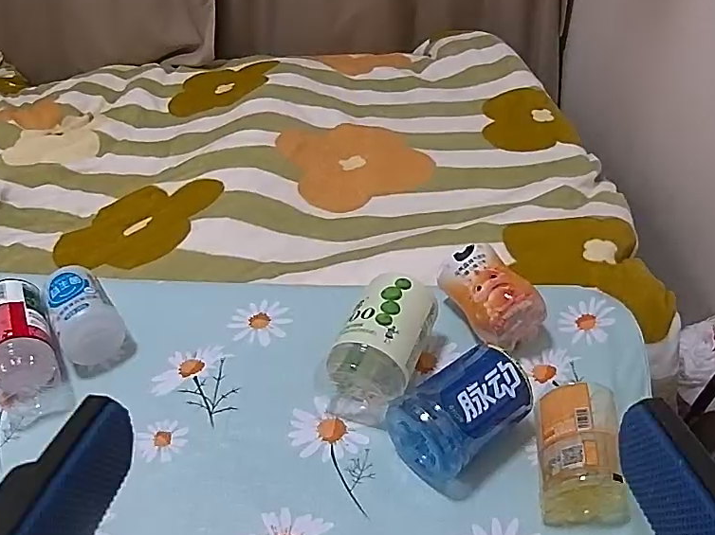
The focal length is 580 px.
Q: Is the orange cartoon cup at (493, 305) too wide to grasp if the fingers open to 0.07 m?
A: No.
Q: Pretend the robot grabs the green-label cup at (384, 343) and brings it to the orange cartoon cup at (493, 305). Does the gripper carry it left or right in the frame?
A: right
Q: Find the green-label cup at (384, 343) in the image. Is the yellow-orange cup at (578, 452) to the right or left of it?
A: right
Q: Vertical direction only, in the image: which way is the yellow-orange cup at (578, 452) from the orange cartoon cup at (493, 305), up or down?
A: down
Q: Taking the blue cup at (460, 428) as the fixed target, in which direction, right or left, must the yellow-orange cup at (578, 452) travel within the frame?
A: left
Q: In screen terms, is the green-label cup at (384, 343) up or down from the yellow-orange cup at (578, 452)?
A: up
